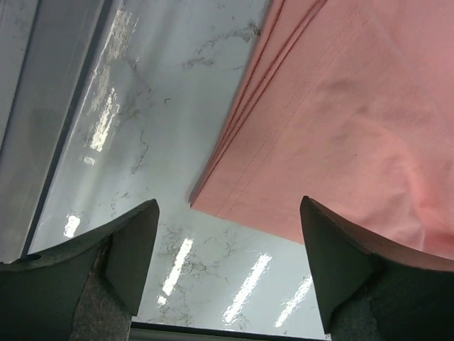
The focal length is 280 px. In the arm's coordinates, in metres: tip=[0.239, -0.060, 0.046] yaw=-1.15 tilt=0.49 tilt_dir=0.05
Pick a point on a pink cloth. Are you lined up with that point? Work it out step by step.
Pink cloth: at (341, 121)
Where the gripper would land: (217, 176)
Gap right in the picture ≈ 0.083 m
Gap up in the picture ≈ 0.033 m
Picture right, in the arm's axes = (cos(yaw), sin(yaw)) = (cos(-1.15), sin(-1.15)) = (0.408, -0.913)
Picture up, in the arm's axes = (-sin(yaw), cos(yaw)) = (0.913, 0.408)
Move = gap right × picture right + gap up × picture up = 0.083 × (0.408, -0.913) + 0.033 × (0.913, 0.408) = (0.064, -0.062) m
New position = tip + move = (0.239, -0.060) + (0.064, -0.062) = (0.303, -0.122) m
Distance to move = √(0.064² + (-0.062)²) = 0.089 m
Lined up (within 0.02 m)? 0.089 ≥ 0.02, so no
